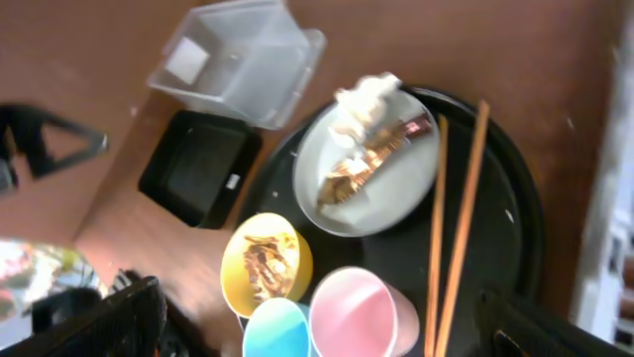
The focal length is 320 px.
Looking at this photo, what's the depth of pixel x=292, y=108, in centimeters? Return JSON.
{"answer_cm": 52.0}
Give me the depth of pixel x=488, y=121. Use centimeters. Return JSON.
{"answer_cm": 31.3}
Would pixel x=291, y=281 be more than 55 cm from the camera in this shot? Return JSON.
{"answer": false}
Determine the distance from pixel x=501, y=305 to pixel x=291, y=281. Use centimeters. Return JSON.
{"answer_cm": 31.4}
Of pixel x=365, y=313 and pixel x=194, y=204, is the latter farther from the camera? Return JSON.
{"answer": true}
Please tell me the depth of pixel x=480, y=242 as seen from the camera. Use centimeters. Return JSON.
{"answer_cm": 29.2}
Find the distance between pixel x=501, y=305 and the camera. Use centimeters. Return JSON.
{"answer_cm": 8.0}
